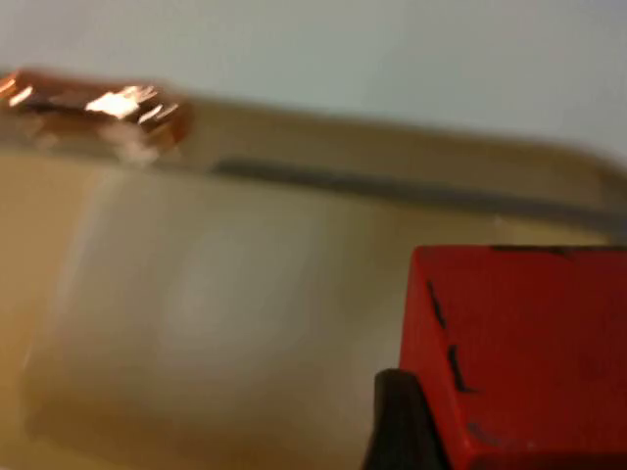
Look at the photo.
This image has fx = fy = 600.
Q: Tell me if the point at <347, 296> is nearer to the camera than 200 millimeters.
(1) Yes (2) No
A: 2
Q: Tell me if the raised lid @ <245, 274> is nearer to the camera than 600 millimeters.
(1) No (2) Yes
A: 2
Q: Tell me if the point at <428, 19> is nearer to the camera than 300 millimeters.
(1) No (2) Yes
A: 1
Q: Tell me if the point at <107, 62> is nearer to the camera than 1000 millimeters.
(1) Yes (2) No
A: 1
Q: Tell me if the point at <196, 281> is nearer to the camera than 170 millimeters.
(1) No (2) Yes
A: 1
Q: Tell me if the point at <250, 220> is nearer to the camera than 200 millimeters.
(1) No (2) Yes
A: 1
